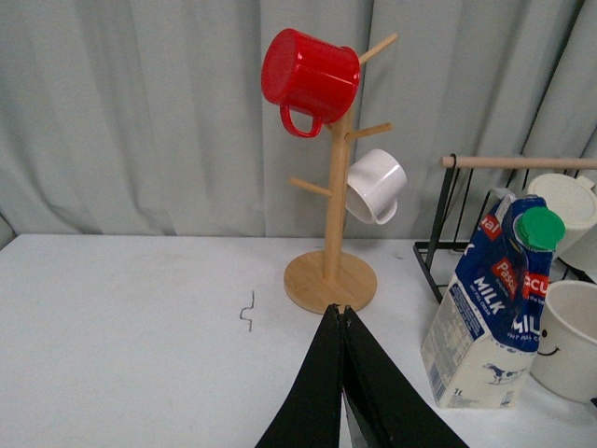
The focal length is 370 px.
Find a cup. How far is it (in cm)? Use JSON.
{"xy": [570, 341], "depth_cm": 33.8}
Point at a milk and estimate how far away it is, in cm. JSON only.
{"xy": [492, 317], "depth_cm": 30.1}
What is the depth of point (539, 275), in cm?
27.0
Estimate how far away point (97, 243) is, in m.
0.584
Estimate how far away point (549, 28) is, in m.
0.418
